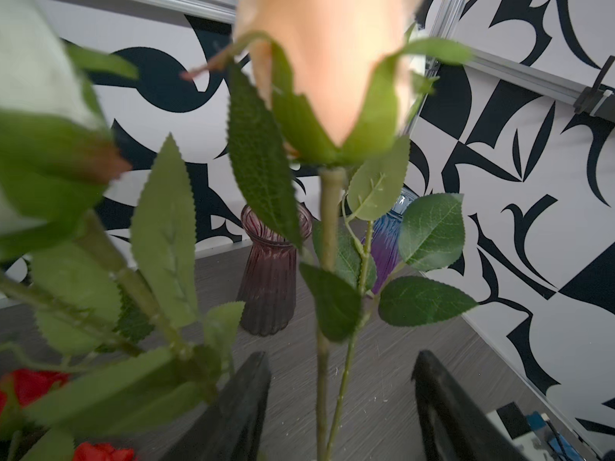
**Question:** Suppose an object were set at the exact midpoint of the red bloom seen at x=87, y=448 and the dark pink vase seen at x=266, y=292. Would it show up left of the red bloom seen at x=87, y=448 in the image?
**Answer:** No.

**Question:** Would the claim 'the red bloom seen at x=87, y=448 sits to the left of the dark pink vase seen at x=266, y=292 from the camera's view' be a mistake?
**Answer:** No.

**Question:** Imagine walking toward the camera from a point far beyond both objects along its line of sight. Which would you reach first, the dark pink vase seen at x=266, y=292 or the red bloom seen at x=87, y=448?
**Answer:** The dark pink vase.

